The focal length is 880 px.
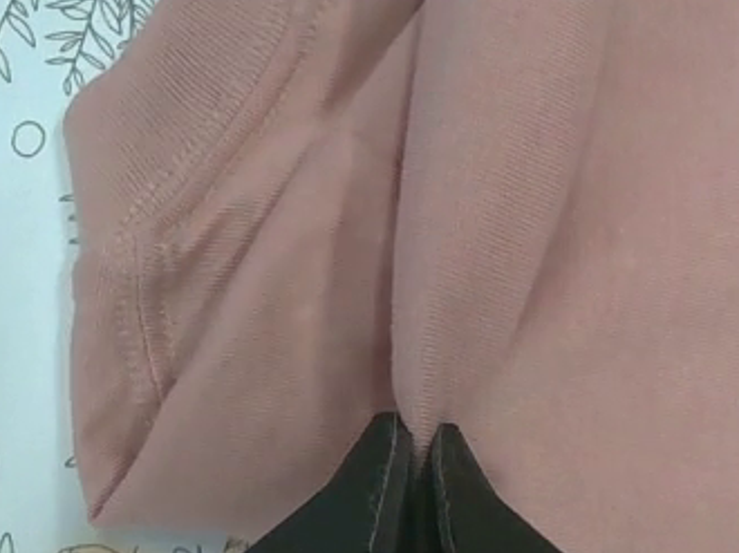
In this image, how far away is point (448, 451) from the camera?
122 mm

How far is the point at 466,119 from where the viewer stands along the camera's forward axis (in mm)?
148

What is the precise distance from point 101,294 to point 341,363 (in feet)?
0.142

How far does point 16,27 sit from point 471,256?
93 mm

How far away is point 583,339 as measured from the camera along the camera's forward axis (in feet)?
0.479

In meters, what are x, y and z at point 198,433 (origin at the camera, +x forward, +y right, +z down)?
(0.153, -0.030, 0.027)

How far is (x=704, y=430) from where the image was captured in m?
0.144

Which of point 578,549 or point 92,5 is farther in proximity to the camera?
point 92,5

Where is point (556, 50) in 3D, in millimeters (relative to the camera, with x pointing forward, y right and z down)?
(147, 31, -37)

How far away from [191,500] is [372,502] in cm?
6.4

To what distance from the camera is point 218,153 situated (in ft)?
0.517

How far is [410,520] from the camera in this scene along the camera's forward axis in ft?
0.316

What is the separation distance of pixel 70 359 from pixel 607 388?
0.095m

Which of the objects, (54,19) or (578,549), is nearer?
(578,549)

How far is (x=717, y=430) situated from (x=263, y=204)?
0.288ft

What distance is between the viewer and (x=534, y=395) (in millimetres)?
147

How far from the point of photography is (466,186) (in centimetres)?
14.7

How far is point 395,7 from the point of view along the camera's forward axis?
159 mm

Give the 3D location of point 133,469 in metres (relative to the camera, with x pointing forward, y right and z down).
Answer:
(0.154, -0.041, 0.034)

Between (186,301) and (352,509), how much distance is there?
69 mm
